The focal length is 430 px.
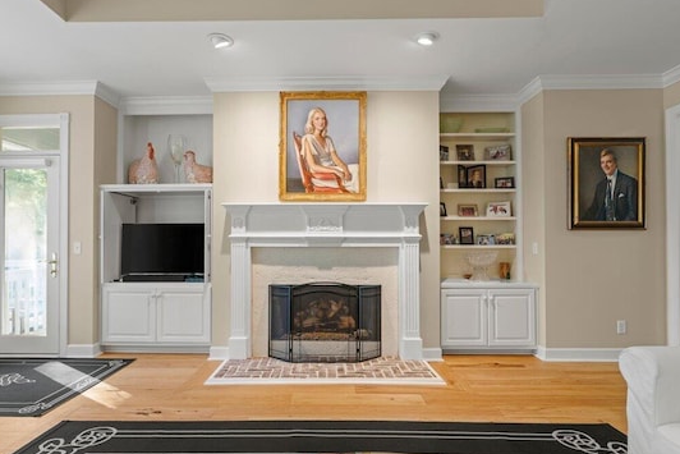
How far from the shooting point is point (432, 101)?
4.38m

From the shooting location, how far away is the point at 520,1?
10.6 ft

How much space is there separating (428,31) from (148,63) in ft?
8.05

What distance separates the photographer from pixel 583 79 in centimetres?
435

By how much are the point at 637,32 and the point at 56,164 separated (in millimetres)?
5300

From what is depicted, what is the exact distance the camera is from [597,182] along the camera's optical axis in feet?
14.2

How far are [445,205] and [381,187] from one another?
3.39 ft

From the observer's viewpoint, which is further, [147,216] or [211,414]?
[147,216]

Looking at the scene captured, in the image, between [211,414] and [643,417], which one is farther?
[211,414]

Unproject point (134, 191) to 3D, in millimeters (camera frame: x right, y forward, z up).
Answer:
(-2161, 4507, 373)

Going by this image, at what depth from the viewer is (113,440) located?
2443 millimetres

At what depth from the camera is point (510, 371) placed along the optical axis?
391 centimetres

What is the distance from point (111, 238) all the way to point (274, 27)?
2797 millimetres

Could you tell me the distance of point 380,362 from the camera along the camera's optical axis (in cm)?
407

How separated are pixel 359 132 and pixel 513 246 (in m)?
2.14

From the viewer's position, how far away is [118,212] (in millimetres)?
4638

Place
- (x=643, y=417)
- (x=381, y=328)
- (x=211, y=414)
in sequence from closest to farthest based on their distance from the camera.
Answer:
(x=643, y=417) < (x=211, y=414) < (x=381, y=328)

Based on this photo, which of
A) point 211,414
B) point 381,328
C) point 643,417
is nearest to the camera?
point 643,417

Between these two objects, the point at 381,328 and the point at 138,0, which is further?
the point at 381,328

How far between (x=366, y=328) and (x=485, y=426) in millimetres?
1658

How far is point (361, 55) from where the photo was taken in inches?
150

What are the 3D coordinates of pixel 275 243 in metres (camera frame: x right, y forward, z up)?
(-0.64, 4.22, -0.17)

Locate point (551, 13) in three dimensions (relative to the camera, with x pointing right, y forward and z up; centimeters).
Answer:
(149, 317, 150)
